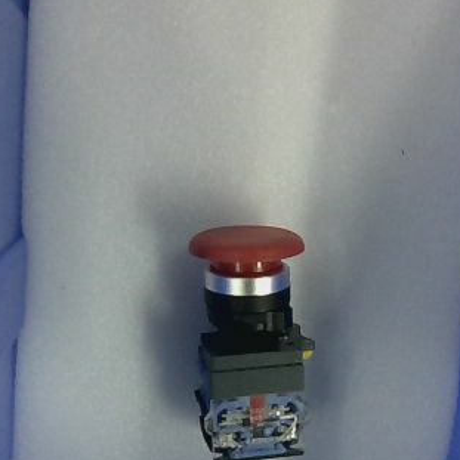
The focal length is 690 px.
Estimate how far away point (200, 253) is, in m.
0.223
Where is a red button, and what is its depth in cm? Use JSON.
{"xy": [246, 250], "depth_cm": 22.0}
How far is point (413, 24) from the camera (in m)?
0.242
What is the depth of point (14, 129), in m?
0.214
